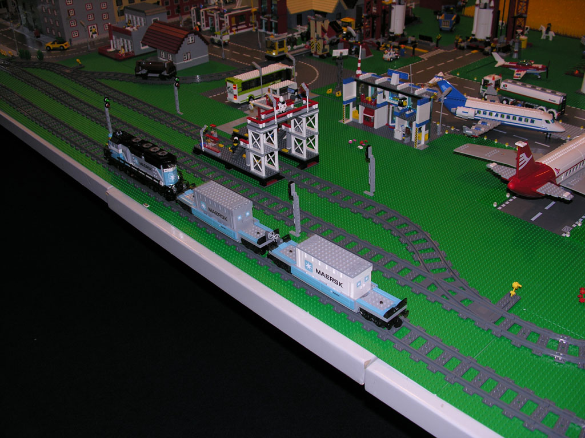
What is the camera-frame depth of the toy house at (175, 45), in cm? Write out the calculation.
Opposite edges: (147, 28), (208, 61)
Physical size across the view ≈ 26.2 cm
Size in the image = √((208 - 147)² + (61 - 28)²) = 69 px
Focal length ≈ 590 px
Depth = focal length · physical size / size in the image = 590 · 26.2 / 69 = 224.0 cm
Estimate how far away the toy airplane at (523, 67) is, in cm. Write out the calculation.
Opposite edges: (495, 63), (548, 76)
Physical size across the view ≈ 17.9 cm
Size in the image = √((548 - 495)² + (76 - 63)²) = 55 px
Depth = focal length · physical size / size in the image = 590 · 17.9 / 55 = 192.0 cm
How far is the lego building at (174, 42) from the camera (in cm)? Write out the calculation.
Opposite edges: (147, 28), (208, 61)
Physical size across the view ≈ 26.2 cm
Size in the image = √((208 - 147)² + (61 - 28)²) = 69 px
Depth = focal length · physical size / size in the image = 590 · 26.2 / 69 = 224.0 cm
